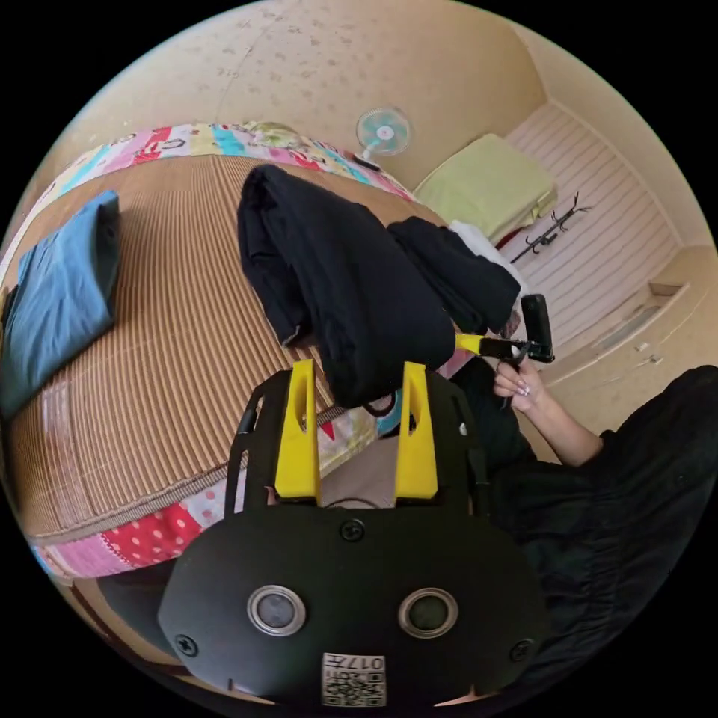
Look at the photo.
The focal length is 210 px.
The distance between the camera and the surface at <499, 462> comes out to 41.3 cm.
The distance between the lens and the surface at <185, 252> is 22.5 cm.
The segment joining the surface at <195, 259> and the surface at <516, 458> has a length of 75.5 cm.
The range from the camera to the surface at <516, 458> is 40.6 cm.
